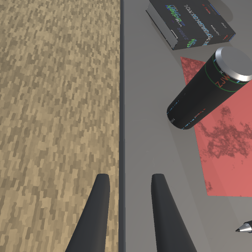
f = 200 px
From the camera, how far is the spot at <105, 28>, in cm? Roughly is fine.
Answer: 134 cm
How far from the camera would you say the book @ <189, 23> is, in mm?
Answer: 446 mm
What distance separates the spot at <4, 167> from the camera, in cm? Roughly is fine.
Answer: 80 cm
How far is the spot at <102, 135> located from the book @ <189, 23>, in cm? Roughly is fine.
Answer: 65 cm
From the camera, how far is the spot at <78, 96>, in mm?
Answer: 1042 mm
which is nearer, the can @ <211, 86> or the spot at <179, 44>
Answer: the can @ <211, 86>
